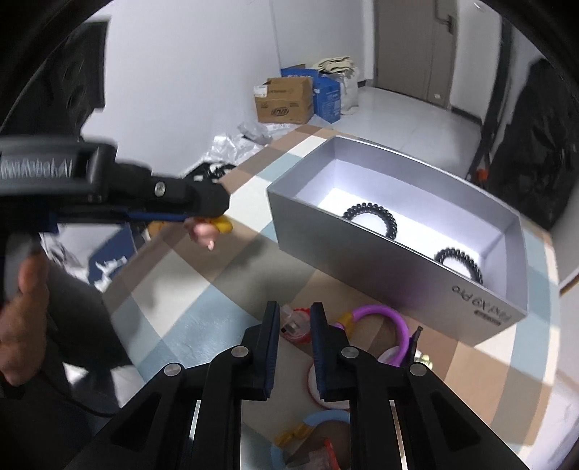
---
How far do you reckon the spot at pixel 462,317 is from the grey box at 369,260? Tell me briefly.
Somewhere around 7.4cm.
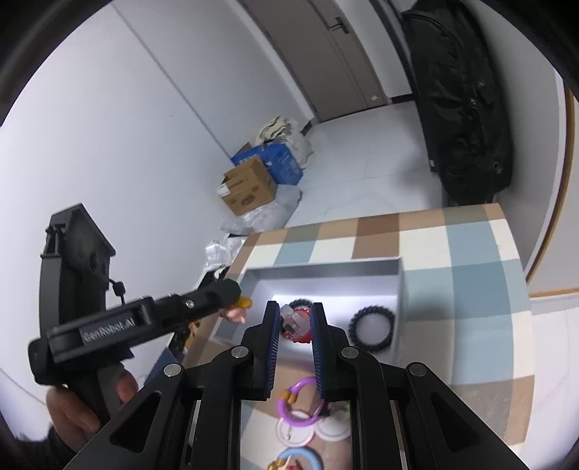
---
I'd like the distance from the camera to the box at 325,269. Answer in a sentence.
It's about 22.3cm away.
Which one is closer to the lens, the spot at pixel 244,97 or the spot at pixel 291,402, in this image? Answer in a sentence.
That would be the spot at pixel 291,402.
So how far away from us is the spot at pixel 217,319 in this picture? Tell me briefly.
Close to 32.8cm.
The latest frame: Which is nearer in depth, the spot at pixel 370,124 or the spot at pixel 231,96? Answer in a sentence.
The spot at pixel 231,96 is closer.
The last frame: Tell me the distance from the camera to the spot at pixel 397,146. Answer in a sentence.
That's 122.8cm.
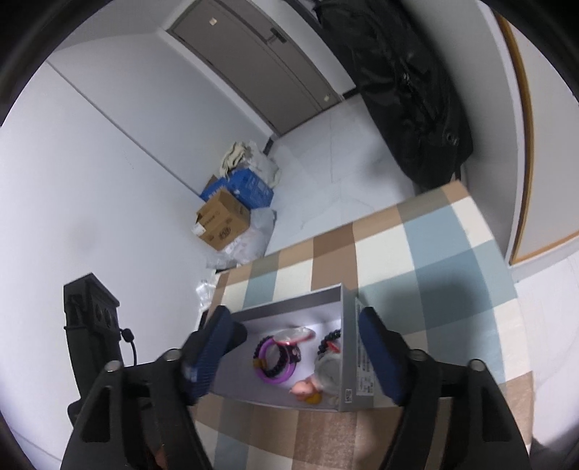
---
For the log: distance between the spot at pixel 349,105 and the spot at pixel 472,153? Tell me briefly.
Close to 189.6cm.
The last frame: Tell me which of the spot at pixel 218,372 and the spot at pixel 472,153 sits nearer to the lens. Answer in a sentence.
The spot at pixel 218,372 is closest.
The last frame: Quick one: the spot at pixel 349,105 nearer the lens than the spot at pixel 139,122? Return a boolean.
false
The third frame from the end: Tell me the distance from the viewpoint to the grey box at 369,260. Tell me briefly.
12.7cm, roughly.
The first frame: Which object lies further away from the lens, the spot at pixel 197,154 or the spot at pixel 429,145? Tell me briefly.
The spot at pixel 429,145, I'd say.
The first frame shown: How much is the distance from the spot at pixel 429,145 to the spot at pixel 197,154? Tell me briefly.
About 132.2cm, straight-line.
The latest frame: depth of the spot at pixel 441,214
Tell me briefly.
Approximately 20.6cm.
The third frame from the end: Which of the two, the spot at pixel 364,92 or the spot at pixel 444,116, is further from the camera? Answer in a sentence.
I'd go with the spot at pixel 364,92.
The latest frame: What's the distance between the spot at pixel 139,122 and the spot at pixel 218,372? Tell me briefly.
Approximately 158.2cm.
